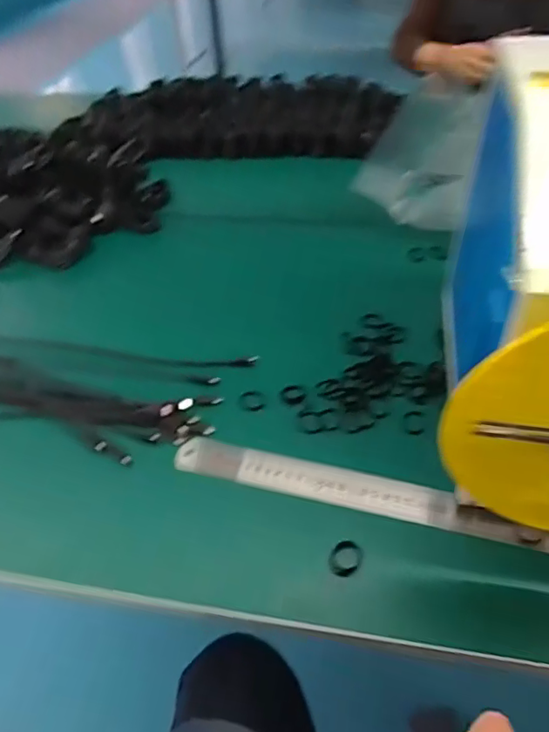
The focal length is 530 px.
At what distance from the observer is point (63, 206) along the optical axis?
0.836 m

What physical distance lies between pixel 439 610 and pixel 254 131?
0.868 m

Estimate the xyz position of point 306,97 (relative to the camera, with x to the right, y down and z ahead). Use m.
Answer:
(0.067, -0.570, 1.127)

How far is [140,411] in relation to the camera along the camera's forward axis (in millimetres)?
542

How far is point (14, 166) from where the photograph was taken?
0.947m

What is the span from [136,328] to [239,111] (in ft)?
2.277

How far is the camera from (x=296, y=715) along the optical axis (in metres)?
0.548

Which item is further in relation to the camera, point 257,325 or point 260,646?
point 257,325

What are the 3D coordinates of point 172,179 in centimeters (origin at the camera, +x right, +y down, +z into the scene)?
(-18.5, -34.0, 96.6)

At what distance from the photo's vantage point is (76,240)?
820 millimetres

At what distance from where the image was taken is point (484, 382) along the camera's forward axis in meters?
0.293

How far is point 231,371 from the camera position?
0.601 metres

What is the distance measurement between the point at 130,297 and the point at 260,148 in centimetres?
45.6

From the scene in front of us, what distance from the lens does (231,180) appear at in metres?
0.978

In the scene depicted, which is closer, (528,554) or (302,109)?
(528,554)

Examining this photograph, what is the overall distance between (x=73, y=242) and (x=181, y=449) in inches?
17.81

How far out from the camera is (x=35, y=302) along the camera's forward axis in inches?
29.81

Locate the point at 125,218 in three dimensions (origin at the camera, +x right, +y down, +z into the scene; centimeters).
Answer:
(-24.6, -24.5, 88.2)

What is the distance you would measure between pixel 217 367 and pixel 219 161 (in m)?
0.591

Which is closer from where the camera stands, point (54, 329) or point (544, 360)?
point (544, 360)

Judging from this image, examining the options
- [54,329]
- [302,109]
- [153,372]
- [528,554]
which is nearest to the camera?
[528,554]

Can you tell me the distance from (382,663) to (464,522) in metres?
0.569

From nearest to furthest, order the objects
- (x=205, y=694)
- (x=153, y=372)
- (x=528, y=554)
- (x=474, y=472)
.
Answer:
(x=474, y=472), (x=528, y=554), (x=205, y=694), (x=153, y=372)
